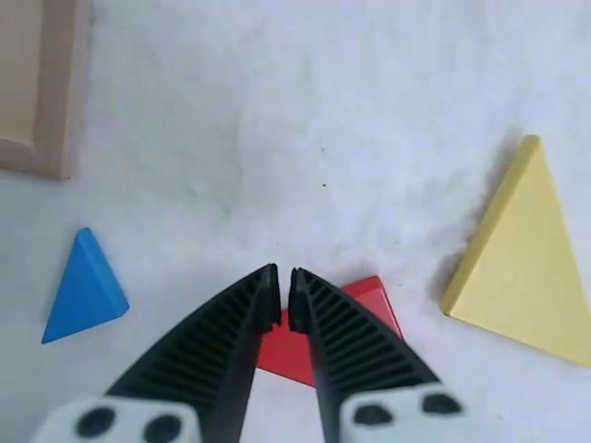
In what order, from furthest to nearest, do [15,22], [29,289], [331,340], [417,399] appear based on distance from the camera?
[29,289] → [15,22] → [331,340] → [417,399]

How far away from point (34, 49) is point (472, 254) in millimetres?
162

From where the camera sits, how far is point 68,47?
0.136 m

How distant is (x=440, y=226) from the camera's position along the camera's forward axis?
6.03 inches

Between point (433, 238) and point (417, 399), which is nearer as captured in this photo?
point (417, 399)

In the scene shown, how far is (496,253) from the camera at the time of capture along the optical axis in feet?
0.478

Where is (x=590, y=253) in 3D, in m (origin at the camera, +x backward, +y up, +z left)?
(-0.156, -0.014, -0.112)

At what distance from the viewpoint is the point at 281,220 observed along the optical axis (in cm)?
15.3

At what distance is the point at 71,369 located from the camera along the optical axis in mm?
170

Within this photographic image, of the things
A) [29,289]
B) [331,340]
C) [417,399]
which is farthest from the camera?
[29,289]

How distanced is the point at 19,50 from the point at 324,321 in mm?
130

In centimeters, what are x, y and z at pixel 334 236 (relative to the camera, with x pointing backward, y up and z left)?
(-15.5, -0.8, -1.6)

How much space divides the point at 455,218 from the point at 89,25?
140 millimetres

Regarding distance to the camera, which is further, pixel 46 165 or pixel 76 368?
pixel 76 368

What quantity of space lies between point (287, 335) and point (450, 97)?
10.1 cm

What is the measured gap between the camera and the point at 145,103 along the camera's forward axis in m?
0.143

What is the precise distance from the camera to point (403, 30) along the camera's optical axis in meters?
0.136

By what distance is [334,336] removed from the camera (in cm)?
9.9

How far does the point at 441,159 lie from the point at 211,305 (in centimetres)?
9.3

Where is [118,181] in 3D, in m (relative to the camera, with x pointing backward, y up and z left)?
(-0.150, 0.012, 0.061)

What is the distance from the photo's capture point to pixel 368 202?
15.1 centimetres

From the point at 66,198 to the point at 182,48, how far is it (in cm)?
6.8
